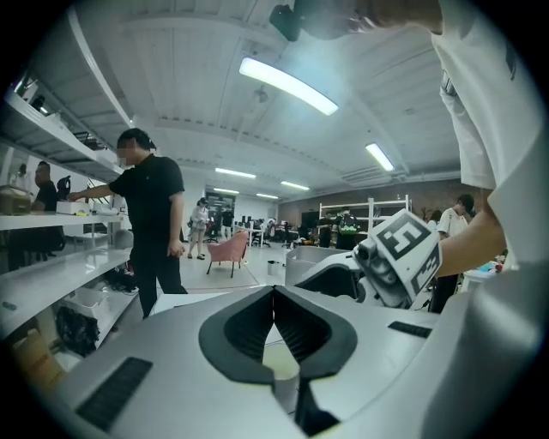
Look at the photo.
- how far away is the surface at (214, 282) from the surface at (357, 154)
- 4.19 m
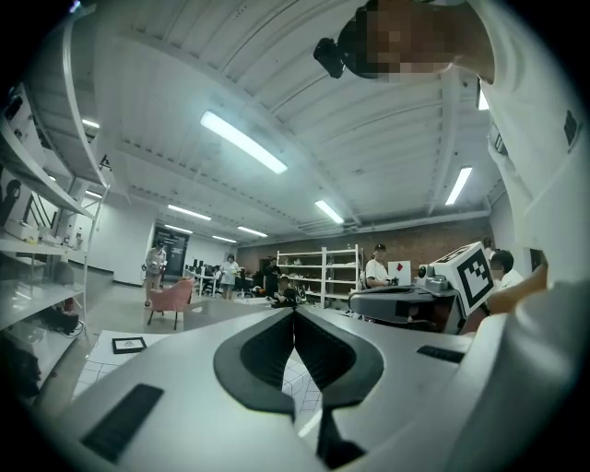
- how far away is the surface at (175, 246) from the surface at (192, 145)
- 4.85 m
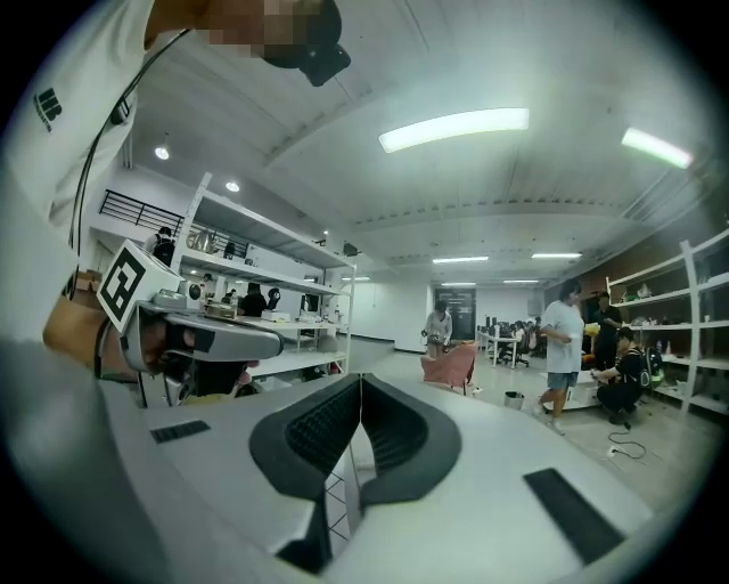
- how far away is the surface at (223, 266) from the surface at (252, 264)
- 0.61 m
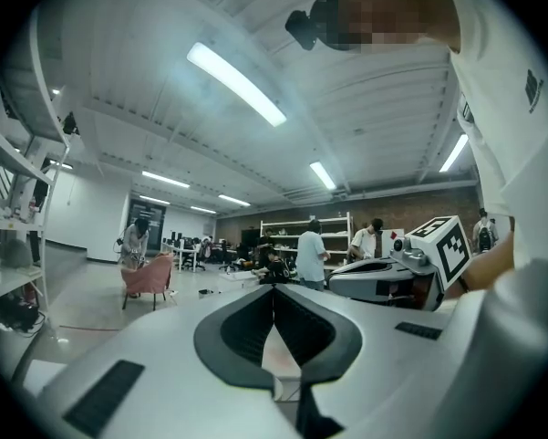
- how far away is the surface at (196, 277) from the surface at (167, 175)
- 3.19 m
